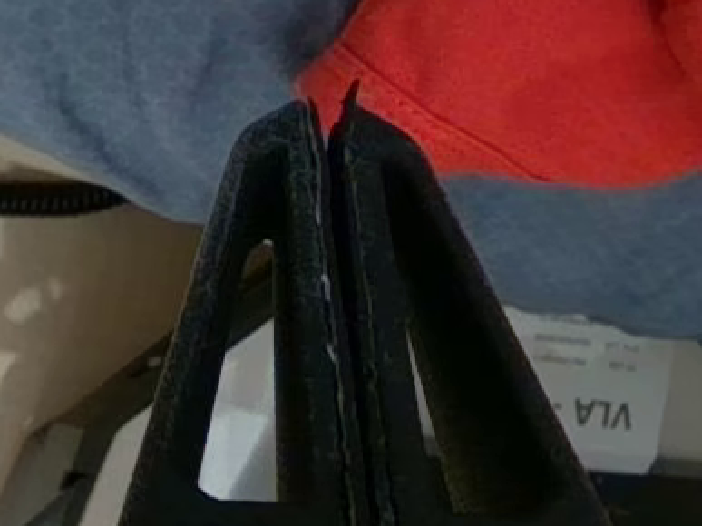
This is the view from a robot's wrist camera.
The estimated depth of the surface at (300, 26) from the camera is 21.0 cm.
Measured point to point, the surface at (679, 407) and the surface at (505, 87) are 42.1 cm apart.
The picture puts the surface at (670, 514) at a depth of 60.9 cm.
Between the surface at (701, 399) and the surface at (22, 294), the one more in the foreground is the surface at (701, 399).
